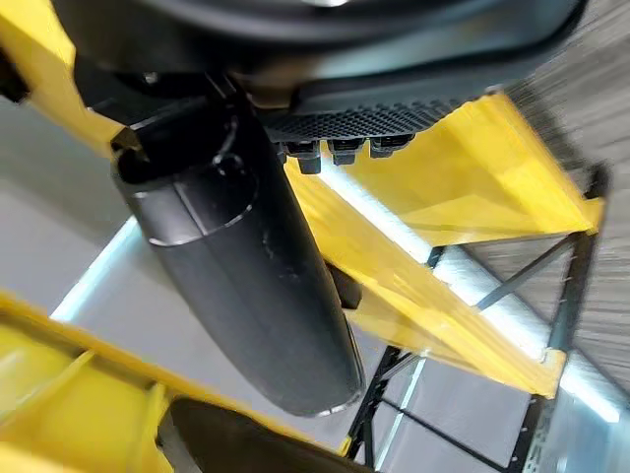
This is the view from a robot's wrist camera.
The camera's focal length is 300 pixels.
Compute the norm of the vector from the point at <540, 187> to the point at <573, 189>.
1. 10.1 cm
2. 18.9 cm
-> 1
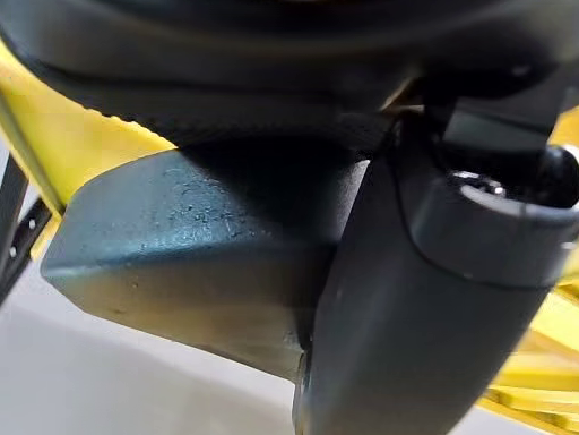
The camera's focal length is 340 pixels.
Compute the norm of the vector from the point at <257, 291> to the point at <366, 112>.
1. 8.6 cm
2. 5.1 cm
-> 2
